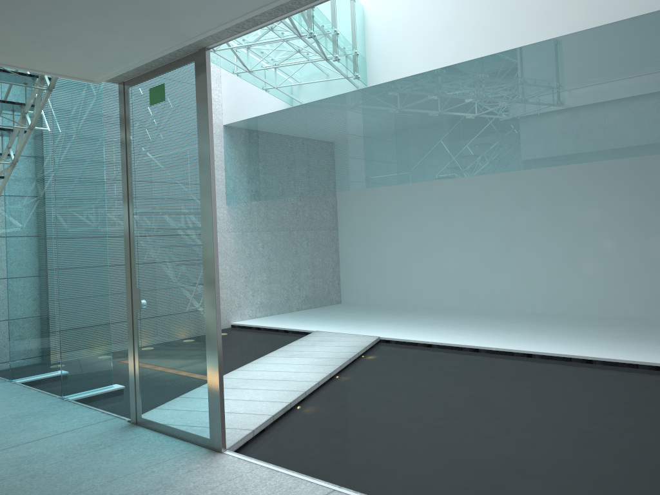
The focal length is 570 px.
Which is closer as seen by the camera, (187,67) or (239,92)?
(187,67)

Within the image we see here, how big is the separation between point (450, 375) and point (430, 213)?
4.04m

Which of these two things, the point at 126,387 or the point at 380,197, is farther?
the point at 380,197

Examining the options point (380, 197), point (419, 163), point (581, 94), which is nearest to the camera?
point (581, 94)

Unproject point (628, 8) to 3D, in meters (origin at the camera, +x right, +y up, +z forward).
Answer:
(2.31, 1.70, 4.42)

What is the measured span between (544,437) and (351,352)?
238 cm

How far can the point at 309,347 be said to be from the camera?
5.57 metres

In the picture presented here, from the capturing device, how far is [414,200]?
8399 millimetres

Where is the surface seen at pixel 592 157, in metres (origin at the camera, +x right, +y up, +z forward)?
(2.11, 0.57, 4.61)

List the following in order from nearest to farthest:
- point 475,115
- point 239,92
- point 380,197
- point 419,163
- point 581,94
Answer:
point 581,94
point 475,115
point 419,163
point 239,92
point 380,197

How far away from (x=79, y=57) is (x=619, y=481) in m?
3.18

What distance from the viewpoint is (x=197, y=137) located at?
117 inches

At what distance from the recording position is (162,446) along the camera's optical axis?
2.98 metres

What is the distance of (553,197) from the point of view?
708 cm

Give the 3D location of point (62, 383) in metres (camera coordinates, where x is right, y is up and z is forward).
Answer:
(-1.89, -1.10, 4.03)

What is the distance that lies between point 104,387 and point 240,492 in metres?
1.64

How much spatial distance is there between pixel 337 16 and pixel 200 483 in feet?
13.4

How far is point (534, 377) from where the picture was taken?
428 centimetres

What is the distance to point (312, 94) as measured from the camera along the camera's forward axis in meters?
6.60

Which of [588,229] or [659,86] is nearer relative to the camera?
[659,86]

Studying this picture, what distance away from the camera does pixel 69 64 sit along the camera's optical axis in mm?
2948

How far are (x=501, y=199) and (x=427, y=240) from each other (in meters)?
1.26

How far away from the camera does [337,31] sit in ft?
16.9
